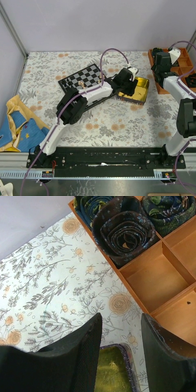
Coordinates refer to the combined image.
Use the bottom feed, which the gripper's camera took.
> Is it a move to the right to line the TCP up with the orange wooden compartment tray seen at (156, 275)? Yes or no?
yes
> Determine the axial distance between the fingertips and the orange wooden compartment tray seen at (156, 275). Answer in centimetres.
about 14.3 cm
